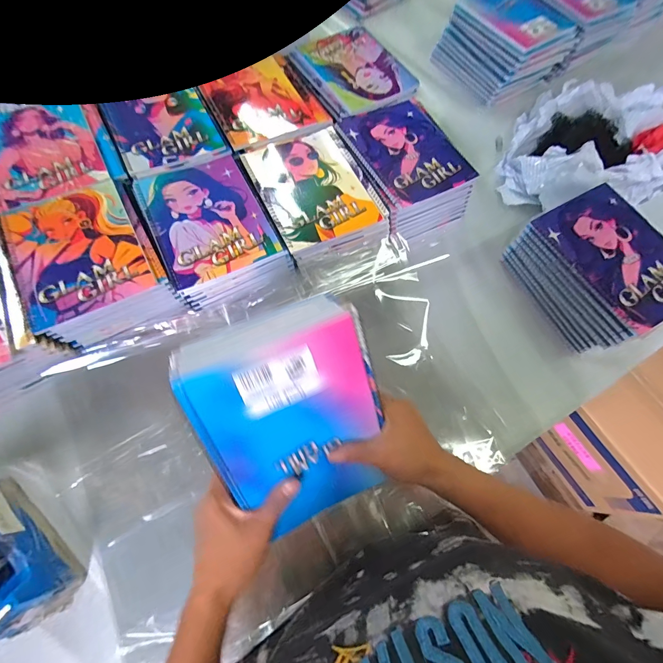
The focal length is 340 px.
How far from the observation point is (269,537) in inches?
12.11

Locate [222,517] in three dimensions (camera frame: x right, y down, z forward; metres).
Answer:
(-0.097, 0.166, 0.307)

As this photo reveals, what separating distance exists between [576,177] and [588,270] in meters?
0.180

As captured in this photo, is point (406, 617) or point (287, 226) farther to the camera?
point (287, 226)

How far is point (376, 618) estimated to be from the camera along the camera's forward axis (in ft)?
0.734

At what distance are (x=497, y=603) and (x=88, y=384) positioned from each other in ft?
1.675

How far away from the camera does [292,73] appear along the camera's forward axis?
2.010 ft

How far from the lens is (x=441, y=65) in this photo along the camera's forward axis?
75.7 centimetres

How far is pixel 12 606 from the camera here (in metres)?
0.320

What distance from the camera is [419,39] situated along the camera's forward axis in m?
0.805

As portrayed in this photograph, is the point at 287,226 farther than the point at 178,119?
No

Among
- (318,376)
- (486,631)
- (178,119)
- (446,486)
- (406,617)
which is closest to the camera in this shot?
(486,631)

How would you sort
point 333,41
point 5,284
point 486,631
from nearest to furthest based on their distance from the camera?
point 486,631
point 5,284
point 333,41

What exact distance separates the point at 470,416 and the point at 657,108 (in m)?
0.630

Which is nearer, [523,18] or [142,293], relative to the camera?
[142,293]

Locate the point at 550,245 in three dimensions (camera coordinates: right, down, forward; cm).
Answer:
(30.3, -11.9, 47.5)

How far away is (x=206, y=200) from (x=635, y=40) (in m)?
1.113

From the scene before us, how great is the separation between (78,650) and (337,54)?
3.073 ft

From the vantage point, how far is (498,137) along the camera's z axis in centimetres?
69.8

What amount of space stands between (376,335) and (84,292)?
0.390 m

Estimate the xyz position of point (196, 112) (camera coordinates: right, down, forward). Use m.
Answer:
(-0.218, -0.354, 0.556)

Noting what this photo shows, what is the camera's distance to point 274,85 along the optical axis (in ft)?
1.938

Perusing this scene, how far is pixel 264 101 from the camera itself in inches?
22.63
